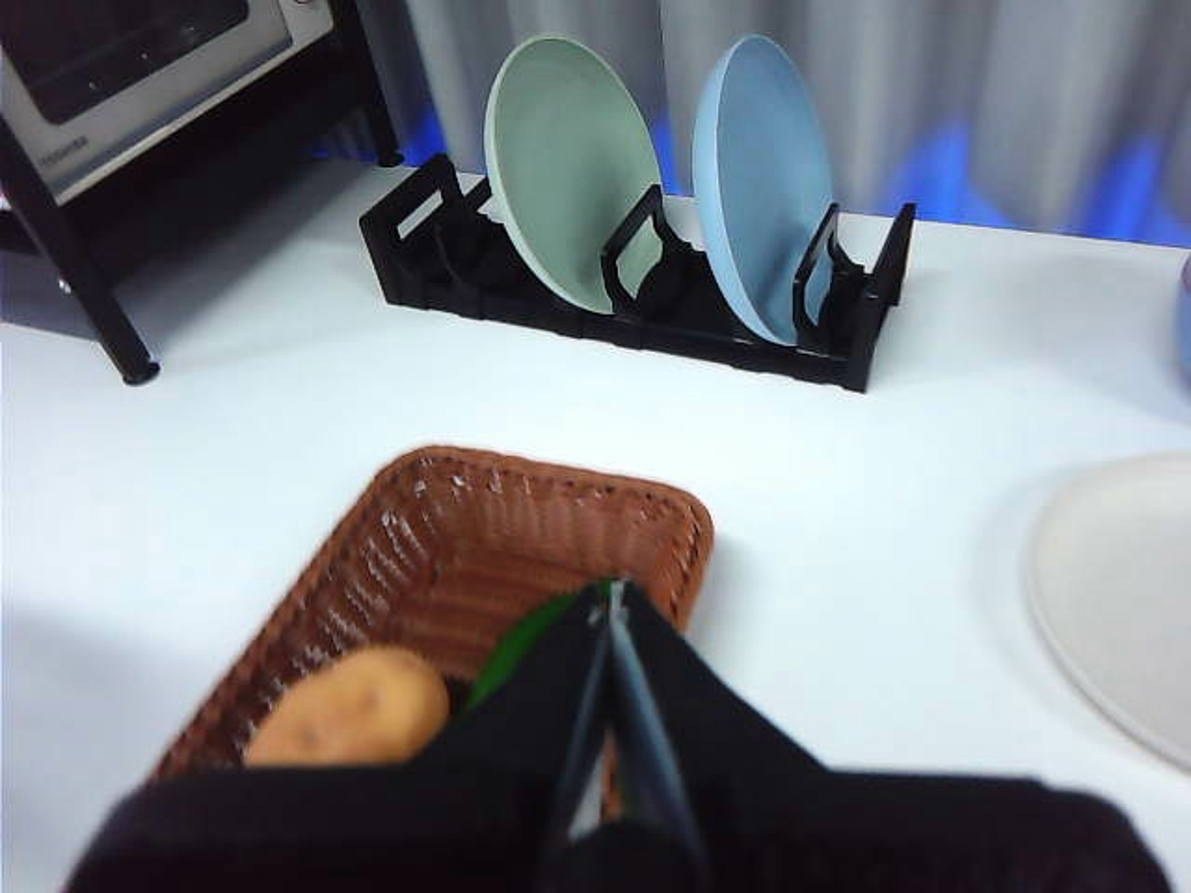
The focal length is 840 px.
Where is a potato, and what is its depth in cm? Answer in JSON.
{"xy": [347, 709], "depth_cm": 35.8}
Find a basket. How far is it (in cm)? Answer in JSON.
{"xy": [486, 540], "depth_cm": 49.4}
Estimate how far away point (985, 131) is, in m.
0.679
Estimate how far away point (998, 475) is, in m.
0.512
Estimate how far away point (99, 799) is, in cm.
42.2
